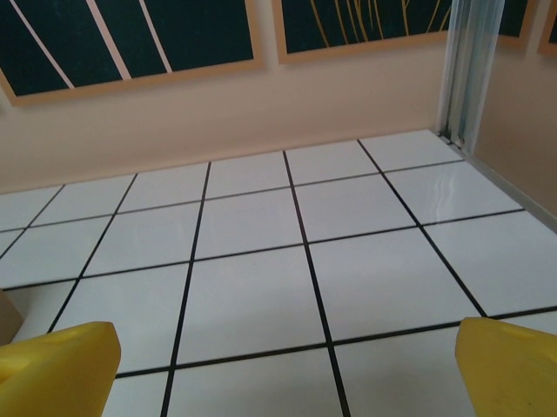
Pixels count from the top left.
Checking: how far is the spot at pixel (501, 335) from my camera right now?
Approximately 0.080 m.
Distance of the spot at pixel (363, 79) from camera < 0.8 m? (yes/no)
Yes
